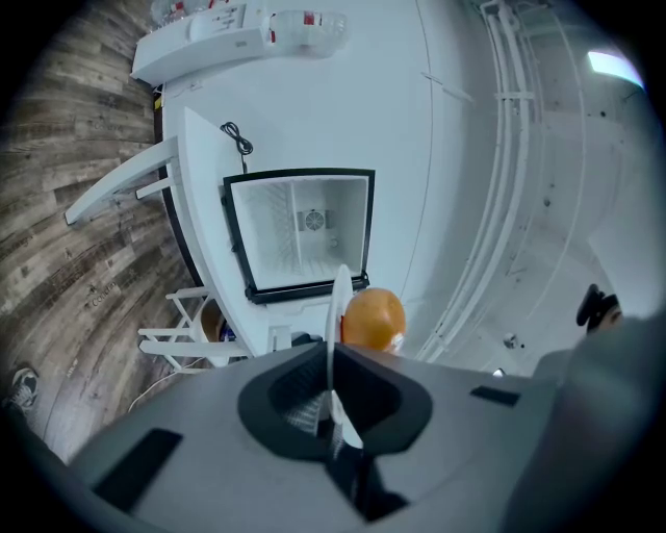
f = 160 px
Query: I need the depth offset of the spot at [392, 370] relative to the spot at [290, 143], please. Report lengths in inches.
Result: -20.9 inches
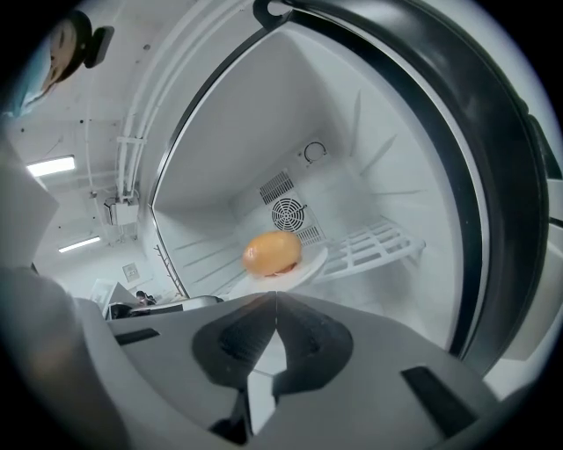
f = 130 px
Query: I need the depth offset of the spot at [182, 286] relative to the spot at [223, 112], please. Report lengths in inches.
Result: 3.9 inches
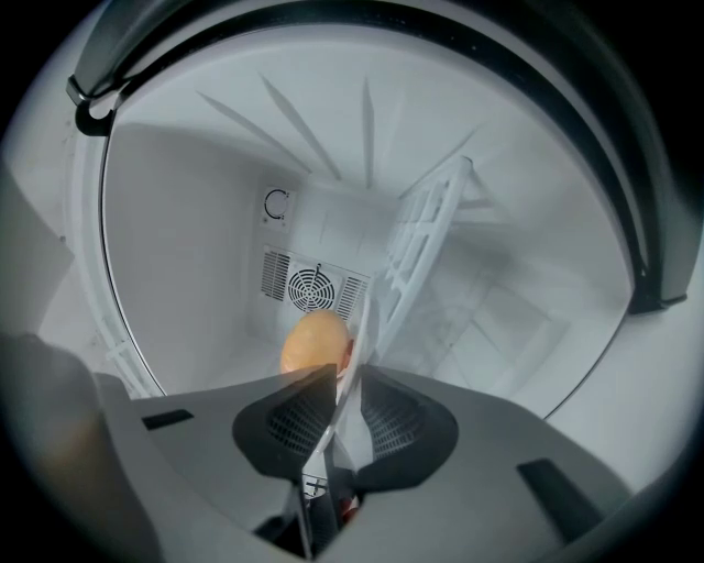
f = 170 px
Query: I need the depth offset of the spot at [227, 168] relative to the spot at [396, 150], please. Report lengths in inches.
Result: 3.1 inches
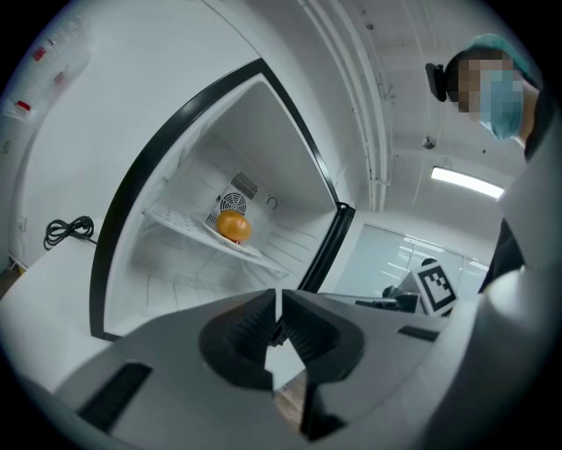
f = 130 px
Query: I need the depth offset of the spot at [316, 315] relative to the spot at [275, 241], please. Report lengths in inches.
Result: -15.8 inches
